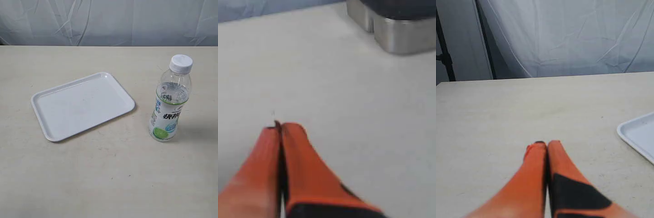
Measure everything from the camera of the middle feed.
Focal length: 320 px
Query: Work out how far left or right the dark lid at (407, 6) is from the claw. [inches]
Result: Right by 8 in
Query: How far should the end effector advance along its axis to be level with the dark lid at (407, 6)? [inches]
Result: 15 in
